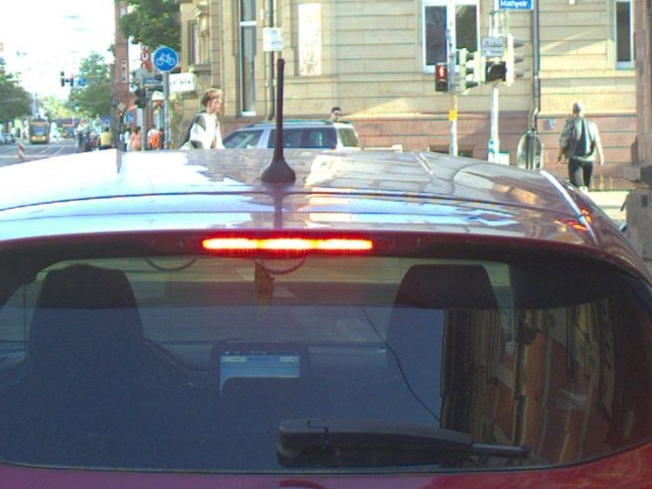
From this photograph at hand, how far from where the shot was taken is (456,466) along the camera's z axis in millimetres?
4214

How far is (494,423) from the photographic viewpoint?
4.40m

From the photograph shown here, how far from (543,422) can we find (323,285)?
41 cm

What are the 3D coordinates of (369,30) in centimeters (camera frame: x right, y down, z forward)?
(91, -448, 6276)

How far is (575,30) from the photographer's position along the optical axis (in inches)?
2457

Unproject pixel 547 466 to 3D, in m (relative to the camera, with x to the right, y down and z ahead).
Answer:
(0.31, 0.31, 4.21)

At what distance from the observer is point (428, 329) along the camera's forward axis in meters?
4.29

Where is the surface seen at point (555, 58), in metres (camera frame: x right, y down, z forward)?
(4.80, -3.86, 62.51)

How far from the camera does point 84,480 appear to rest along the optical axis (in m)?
4.22

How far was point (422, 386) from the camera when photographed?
4.21 m

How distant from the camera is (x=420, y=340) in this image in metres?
4.20

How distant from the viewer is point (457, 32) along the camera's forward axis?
68.5 metres

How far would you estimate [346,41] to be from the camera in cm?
6298
